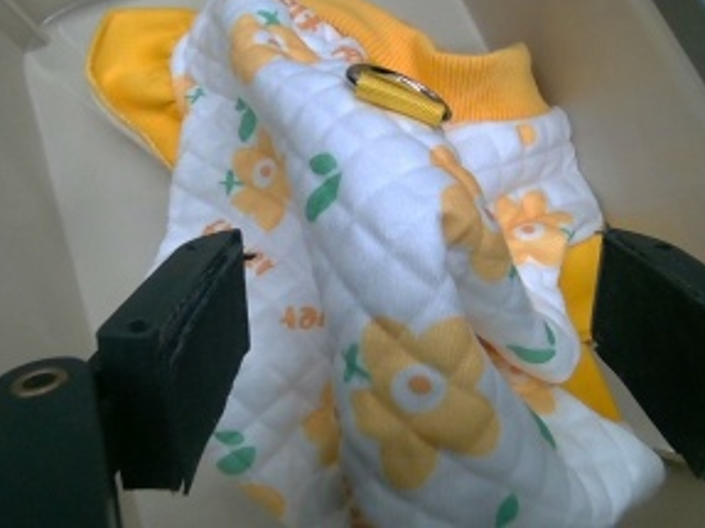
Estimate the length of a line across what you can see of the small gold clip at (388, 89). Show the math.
Physical size: about 2.6 cm
Opposite edges: (345, 72), (452, 115)
Size in pixels = sqrt((452 - 345)^2 + (115 - 72)^2) = 115 px
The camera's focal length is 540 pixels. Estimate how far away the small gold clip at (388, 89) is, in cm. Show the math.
Distance = focal length * physical size / size in pixels = 540 * 2.6 / 115 = 12.2 cm
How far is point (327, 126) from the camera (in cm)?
11.2
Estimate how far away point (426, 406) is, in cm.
9.2
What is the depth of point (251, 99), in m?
0.143
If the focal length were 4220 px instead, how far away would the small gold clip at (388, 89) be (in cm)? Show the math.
Distance = focal length * physical size / size in pixels = 4220 * 2.6 / 115 = 95.4 cm
